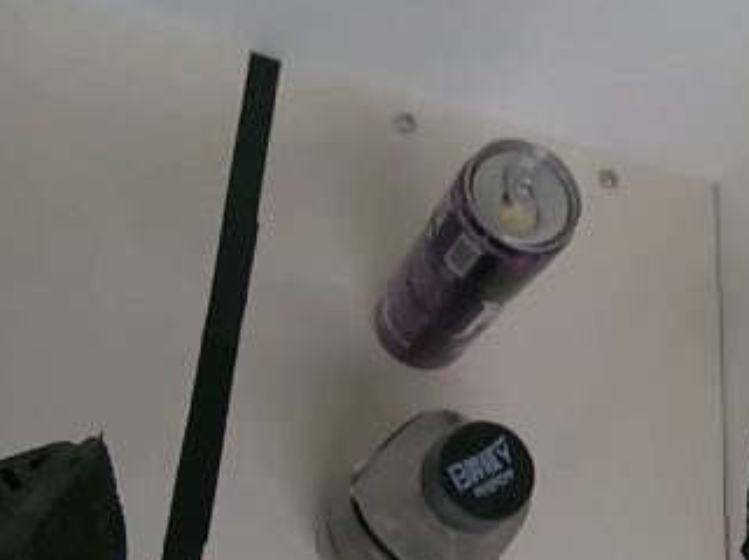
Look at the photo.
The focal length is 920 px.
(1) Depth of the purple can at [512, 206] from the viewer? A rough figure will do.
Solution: 39 centimetres
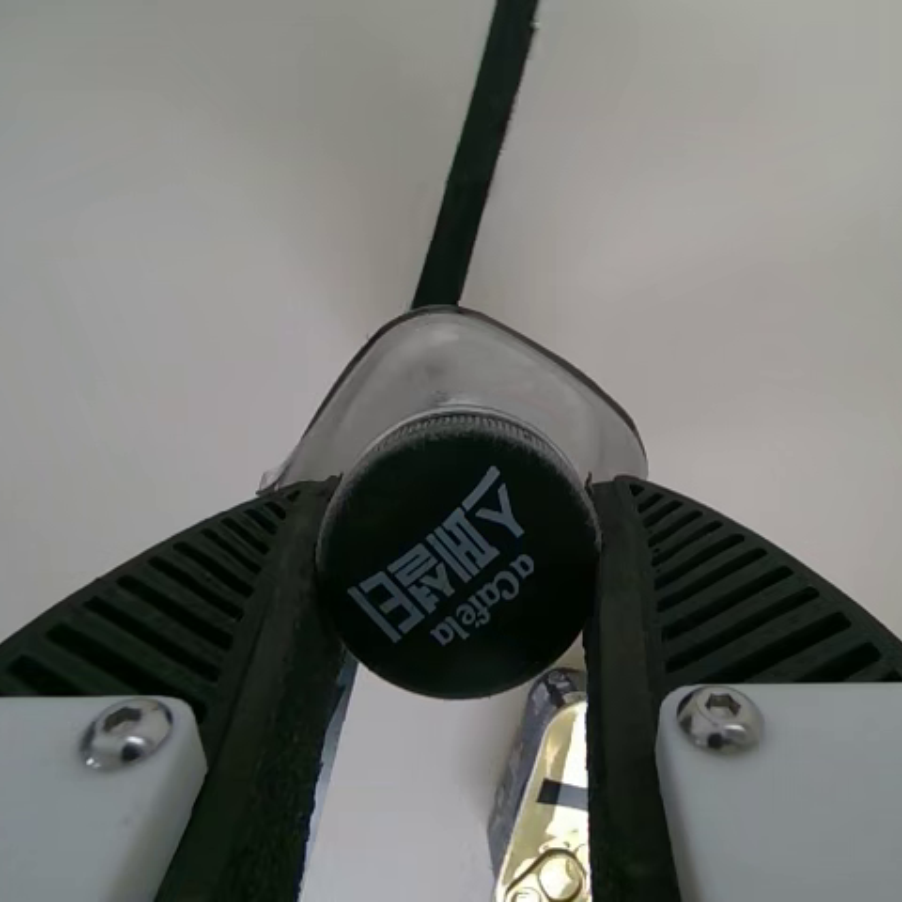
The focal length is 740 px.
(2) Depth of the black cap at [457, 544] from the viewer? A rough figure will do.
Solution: 10 centimetres
